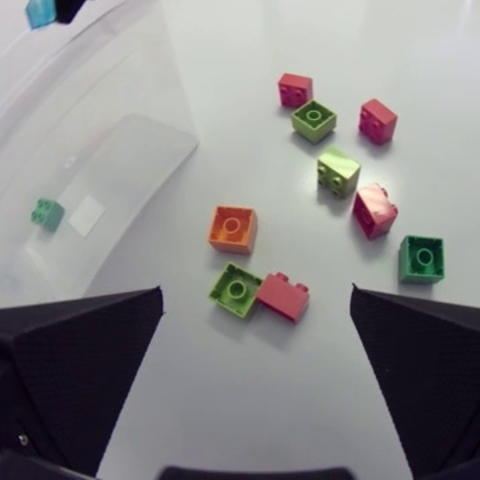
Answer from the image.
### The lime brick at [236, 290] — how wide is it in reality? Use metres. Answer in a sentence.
The lime brick at [236, 290] is roughly 0.032 metres across.

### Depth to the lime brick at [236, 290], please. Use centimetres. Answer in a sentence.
The lime brick at [236, 290] is at a depth of 22.1 centimetres.

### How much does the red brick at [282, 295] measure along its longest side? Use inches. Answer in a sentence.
The actual length of the red brick at [282, 295] is close to 1.3 inches.

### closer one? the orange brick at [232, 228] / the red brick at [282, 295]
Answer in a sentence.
Between the orange brick at [232, 228] and the red brick at [282, 295], the lens is nearest to the red brick.

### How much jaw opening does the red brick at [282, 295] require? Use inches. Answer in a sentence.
In reality, the red brick at [282, 295] is 0.8 inches wide.

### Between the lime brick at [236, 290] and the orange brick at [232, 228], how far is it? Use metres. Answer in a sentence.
The real-world distance between the orange brick at [232, 228] and the lime brick at [236, 290] is approximately 0.050 metres.

